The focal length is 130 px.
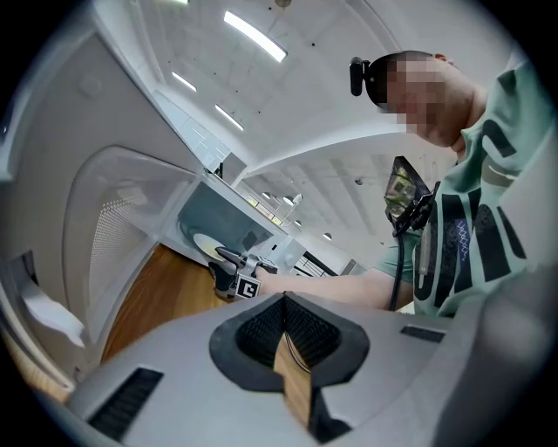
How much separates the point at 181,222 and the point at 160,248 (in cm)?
13.7

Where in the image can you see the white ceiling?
(288,96)

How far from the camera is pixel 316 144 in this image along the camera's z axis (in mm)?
1624

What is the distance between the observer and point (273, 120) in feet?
11.123

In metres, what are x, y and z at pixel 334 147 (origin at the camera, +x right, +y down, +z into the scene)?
(0.602, -0.903, 1.296)

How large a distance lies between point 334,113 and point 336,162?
1.505 meters

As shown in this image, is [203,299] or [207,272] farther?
[207,272]

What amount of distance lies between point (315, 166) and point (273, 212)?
3.440m

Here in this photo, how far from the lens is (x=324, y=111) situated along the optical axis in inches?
85.39

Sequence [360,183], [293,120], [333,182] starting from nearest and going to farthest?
[360,183], [293,120], [333,182]

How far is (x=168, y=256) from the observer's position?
294mm

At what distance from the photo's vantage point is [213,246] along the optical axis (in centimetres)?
43.1

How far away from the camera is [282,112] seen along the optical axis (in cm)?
285.7

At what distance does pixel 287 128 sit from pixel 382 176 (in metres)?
2.943

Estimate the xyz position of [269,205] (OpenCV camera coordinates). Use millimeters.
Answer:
(-602, -1158, 7023)

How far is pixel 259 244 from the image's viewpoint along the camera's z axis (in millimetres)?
476

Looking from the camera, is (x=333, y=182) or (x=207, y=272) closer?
(x=207, y=272)

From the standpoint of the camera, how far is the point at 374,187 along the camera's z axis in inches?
123.48
